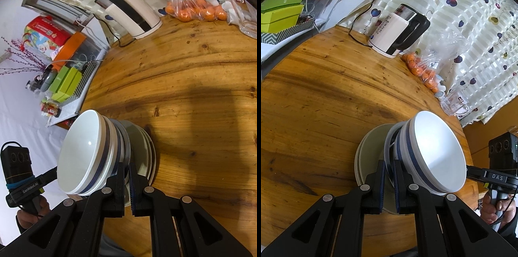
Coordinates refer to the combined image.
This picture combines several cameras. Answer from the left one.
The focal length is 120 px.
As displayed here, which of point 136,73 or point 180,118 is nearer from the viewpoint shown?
point 180,118

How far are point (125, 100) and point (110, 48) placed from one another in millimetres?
462

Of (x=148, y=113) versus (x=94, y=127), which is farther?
(x=148, y=113)

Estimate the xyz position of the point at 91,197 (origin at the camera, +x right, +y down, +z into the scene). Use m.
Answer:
(-0.024, 0.044, 0.066)

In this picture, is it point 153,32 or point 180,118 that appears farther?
point 153,32

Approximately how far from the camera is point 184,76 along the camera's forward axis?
189mm

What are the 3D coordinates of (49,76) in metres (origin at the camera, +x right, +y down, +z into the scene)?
(-0.405, -0.278, 0.491)

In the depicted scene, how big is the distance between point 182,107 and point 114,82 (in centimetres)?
24.0

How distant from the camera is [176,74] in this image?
203 mm

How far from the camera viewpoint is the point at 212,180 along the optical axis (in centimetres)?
11.0

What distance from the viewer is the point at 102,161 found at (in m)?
0.110

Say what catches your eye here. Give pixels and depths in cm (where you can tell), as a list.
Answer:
- glass mug (251, 27)
- grey-rimmed plate (126, 146): 13.5 cm
- white kettle (134, 17)

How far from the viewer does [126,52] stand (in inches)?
15.31

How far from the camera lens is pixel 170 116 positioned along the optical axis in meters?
0.184

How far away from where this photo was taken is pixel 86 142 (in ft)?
0.580

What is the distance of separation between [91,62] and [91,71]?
0.178 feet

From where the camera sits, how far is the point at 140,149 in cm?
15.5

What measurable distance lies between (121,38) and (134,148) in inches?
24.50
